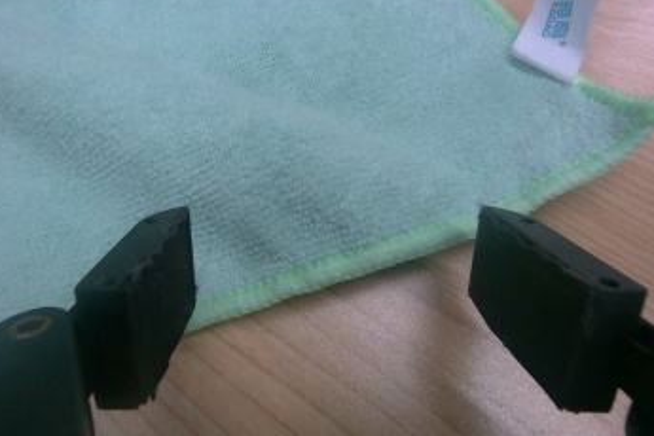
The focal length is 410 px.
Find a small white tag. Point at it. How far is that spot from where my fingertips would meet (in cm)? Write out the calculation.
Where the fingertips would meet: pixel (329, 232), depth ≈ 11.2 cm
Small white tag: pixel (550, 44), depth ≈ 13.6 cm
Forward = object depth - fingertip depth = 13.6 - 11.2 = 2.4 cm
Right of the fingertips ≈ 7.6 cm
Down from the fingertips ≈ -6.1 cm
Distance = sqrt(forward^2 + right^2 + down^2) = sqrt(2.4^2 + 7.6^2 + (-6.1)^2) = 10.0 cm
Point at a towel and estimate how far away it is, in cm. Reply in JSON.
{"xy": [321, 109], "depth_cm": 12.6}
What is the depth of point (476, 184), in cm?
10.1
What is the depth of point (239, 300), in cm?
9.7
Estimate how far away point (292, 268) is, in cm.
9.4
